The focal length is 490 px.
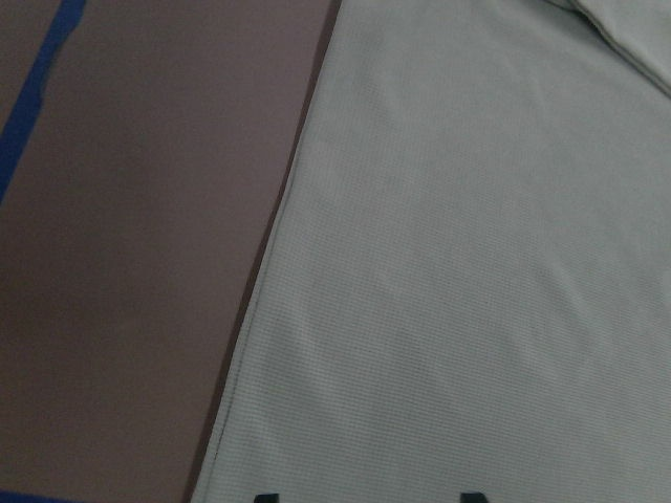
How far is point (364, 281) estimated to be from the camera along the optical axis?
24.3 centimetres

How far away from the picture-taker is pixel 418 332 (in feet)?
0.81

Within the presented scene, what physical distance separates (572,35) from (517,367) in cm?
22.4

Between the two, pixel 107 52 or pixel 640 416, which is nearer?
pixel 107 52

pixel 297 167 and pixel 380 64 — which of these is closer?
pixel 297 167

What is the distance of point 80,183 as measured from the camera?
0.676 feet

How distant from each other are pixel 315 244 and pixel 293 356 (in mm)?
54

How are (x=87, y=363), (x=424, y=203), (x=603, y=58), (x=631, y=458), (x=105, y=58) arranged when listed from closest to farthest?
(x=87, y=363) < (x=105, y=58) < (x=424, y=203) < (x=631, y=458) < (x=603, y=58)

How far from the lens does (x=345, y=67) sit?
0.26m

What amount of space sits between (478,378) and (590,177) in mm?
152

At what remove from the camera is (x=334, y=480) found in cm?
22.2

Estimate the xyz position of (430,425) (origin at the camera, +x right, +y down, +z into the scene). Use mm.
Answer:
(47, 85, 242)

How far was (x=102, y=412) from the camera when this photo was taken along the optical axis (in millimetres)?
195

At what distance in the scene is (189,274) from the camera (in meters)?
0.22

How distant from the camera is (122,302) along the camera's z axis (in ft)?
0.67

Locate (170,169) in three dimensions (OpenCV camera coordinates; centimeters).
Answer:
(-7.5, -3.8, 22.0)

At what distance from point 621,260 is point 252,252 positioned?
0.23 m

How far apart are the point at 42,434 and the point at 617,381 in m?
0.30

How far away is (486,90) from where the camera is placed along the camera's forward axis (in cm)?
29.1

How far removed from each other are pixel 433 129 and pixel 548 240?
0.10 m

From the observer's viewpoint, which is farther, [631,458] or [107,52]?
[631,458]

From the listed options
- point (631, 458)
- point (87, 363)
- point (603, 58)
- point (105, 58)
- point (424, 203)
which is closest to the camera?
point (87, 363)

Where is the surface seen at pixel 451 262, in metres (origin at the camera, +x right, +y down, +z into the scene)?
(0.062, 0.004, 0.262)
